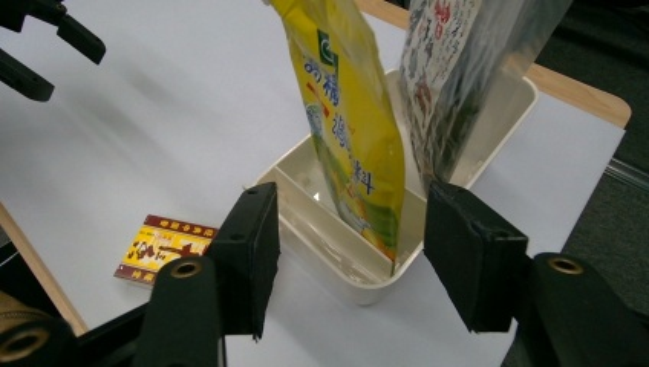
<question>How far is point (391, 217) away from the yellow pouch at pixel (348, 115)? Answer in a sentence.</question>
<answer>The distance is about 6.1 cm.</answer>
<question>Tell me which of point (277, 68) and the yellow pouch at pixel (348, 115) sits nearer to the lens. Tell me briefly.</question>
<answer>Should be the yellow pouch at pixel (348, 115).</answer>
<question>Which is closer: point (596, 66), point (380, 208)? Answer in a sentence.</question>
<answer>Point (380, 208) sits closer.</answer>
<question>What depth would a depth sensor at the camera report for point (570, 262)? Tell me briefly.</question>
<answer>6.6 cm or so.</answer>
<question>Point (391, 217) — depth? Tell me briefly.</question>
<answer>About 18.4 cm.</answer>
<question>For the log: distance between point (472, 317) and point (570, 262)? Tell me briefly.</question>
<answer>approx 2.3 cm</answer>
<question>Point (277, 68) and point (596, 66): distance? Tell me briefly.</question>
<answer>Roughly 164.6 cm in a straight line.</answer>
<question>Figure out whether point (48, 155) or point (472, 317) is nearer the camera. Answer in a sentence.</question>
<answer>That's point (472, 317).</answer>
